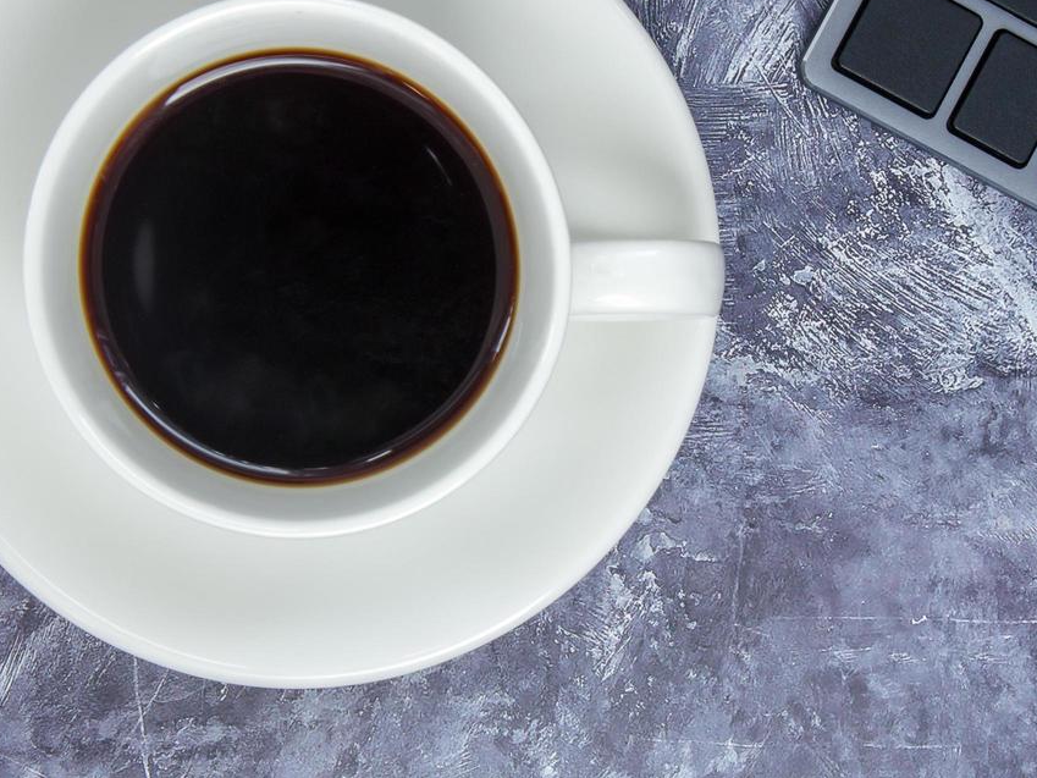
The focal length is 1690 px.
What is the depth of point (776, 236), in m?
0.326
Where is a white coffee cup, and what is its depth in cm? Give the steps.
Location: (535, 252)
Edges: (29, 241), (718, 294)
Apparent size = sqrt((718 - 29)^2 + (294 - 241)^2) = 691 px
True size ≈ 10.6 cm
Depth = focal length * true size / apparent size = 1690 * 10.6 / 691 = 25.9 cm
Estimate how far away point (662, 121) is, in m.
0.282
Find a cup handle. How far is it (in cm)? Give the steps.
Location: (645, 279)
Edges: (572, 280), (726, 276)
Apparent size = sqrt((726 - 572)^2 + (280 - 276)^2) = 154 px
True size ≈ 2.3 cm
Depth = focal length * true size / apparent size = 1690 * 2.3 / 154 = 25.2 cm
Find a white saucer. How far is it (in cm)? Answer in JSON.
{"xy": [3, 368], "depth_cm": 28.3}
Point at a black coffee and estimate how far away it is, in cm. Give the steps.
Location: (298, 266)
Edges: (104, 172), (492, 363)
Apparent size = sqrt((492 - 104)^2 + (363 - 172)^2) = 432 px
True size ≈ 7.3 cm
Depth = focal length * true size / apparent size = 1690 * 7.3 / 432 = 28.6 cm
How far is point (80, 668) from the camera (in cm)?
32.1
